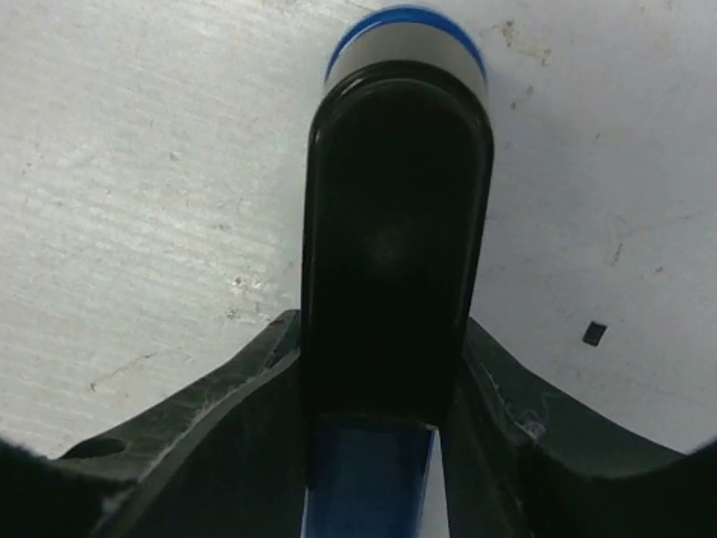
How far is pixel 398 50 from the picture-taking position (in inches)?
4.18

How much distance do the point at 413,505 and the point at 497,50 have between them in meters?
0.101

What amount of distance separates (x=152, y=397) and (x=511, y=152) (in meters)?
0.114

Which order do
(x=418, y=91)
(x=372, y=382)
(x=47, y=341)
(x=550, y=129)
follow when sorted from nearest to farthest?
1. (x=418, y=91)
2. (x=372, y=382)
3. (x=550, y=129)
4. (x=47, y=341)

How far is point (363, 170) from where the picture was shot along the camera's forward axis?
102 mm

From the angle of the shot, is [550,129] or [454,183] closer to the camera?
[454,183]

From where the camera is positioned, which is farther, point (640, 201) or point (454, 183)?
point (640, 201)

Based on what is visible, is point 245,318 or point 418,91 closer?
point 418,91

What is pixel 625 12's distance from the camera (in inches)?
5.71

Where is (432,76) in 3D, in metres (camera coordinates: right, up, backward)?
(0.011, 0.029, -0.097)

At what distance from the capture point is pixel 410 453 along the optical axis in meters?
0.126

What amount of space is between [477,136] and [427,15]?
0.190 feet

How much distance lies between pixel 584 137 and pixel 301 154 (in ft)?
0.223

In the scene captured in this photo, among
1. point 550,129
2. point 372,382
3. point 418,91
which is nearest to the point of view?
point 418,91

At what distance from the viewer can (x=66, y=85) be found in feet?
0.513

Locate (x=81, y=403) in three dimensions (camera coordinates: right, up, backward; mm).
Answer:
(-75, -36, -183)

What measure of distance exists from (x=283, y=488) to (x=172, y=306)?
0.092 meters

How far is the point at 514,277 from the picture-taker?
0.166 meters

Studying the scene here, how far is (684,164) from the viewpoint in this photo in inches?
6.11

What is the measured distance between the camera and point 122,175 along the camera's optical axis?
163mm

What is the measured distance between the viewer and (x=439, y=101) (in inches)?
3.81

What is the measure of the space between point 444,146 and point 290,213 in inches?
2.78

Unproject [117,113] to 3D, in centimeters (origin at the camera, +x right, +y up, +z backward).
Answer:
(-5.7, 3.7, -15.8)
